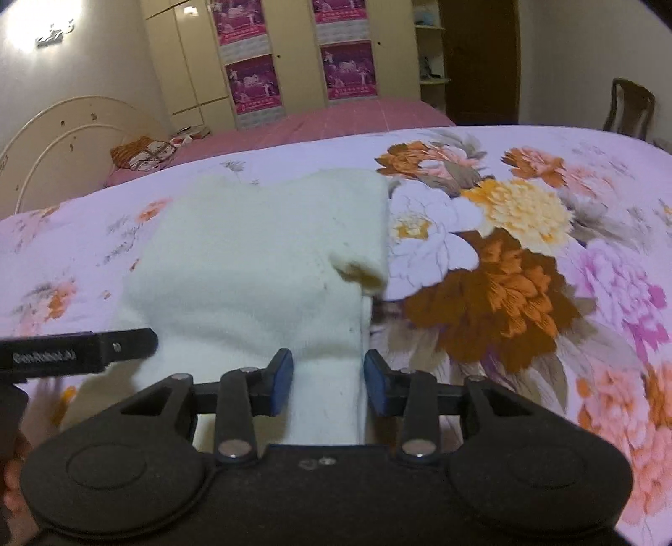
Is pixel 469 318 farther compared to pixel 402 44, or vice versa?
pixel 402 44

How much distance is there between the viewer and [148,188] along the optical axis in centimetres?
44.2

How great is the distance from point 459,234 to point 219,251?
0.183 meters

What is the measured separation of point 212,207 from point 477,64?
3.324 metres

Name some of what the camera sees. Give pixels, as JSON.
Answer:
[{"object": "white metal headboard", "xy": [63, 143]}]

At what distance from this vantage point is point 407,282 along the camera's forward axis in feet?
0.685

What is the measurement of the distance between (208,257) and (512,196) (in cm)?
28.0

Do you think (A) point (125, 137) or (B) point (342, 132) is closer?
(B) point (342, 132)

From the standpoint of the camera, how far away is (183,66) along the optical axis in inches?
72.49

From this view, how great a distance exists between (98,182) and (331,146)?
5.594ft

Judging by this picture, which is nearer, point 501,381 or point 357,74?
point 501,381

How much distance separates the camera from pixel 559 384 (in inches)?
5.16

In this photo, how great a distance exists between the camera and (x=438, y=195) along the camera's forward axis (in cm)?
28.1

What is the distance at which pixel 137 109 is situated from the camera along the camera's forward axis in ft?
5.407

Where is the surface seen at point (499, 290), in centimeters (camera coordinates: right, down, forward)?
(11.1, 0.2, 18.6)

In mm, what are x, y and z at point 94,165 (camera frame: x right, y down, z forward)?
(-1380, -712, 1324)

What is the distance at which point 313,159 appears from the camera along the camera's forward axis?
0.395 m

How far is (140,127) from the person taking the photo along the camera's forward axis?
5.642ft
